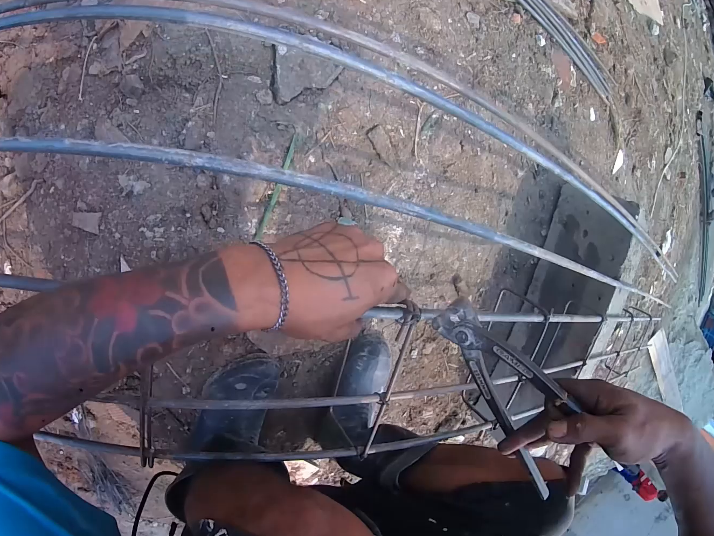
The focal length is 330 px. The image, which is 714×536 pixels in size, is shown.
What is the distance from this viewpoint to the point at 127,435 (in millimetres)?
413

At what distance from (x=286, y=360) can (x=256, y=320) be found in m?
0.350

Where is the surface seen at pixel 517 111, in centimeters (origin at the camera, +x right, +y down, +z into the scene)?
(30.0, -29.7, 52.2)

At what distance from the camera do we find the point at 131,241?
33.5 centimetres

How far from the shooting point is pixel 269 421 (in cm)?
51.8

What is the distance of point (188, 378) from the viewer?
1.405 feet

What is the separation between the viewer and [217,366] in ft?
1.422

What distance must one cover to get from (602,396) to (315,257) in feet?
0.729

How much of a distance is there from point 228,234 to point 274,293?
0.854 ft

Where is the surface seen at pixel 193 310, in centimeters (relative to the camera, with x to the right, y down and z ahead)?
(-7.7, 2.0, 14.3)

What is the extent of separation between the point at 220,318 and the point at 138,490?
639 millimetres

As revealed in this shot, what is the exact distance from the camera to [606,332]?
20.72 inches

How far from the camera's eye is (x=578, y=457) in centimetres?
19.6

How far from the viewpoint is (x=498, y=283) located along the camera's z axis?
671mm

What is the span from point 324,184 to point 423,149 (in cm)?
30.4

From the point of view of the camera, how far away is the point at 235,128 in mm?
352

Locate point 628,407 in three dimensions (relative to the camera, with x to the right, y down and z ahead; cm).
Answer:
(18.8, 9.4, 15.5)

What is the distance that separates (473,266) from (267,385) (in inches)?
16.18
